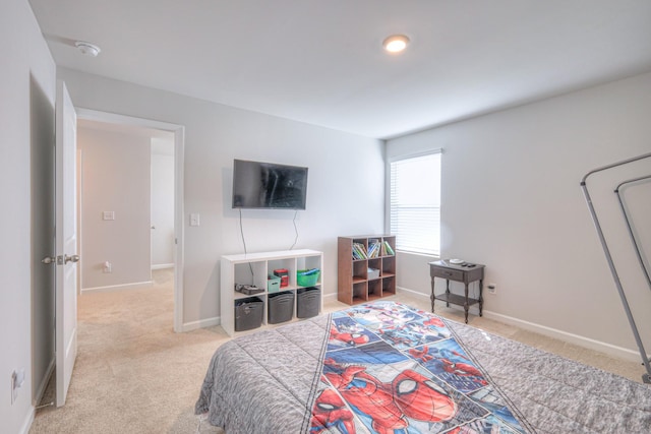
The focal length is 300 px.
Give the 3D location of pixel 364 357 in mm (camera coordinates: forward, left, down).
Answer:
(1554, -200, 718)

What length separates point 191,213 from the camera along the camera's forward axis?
323 centimetres

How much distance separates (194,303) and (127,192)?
8.81 feet

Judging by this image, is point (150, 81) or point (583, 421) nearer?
point (583, 421)

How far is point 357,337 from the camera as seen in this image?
1791 mm

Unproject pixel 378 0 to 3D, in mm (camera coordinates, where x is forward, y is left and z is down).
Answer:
(1705, -300, -1215)

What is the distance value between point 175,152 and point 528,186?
12.4ft

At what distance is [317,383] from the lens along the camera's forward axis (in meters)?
1.30

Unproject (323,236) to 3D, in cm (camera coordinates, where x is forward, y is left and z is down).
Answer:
(429, 2, 27)

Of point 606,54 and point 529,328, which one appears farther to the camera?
point 529,328

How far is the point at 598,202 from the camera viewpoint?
9.16 ft

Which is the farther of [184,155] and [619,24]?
[184,155]

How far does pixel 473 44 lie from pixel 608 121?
65.8 inches

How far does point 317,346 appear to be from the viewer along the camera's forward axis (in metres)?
1.67

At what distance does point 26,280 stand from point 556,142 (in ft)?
14.5

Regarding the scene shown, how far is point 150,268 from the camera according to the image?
5.04m

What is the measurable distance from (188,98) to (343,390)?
3154 millimetres

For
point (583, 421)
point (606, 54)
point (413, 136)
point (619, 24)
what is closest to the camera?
point (583, 421)

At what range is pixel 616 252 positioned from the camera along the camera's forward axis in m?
2.70

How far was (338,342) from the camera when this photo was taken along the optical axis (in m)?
1.73

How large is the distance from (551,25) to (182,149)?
3200 mm

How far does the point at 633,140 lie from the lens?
8.59ft

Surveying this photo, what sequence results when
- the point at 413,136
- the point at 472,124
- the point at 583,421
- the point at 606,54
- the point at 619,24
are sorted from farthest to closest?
1. the point at 413,136
2. the point at 472,124
3. the point at 606,54
4. the point at 619,24
5. the point at 583,421
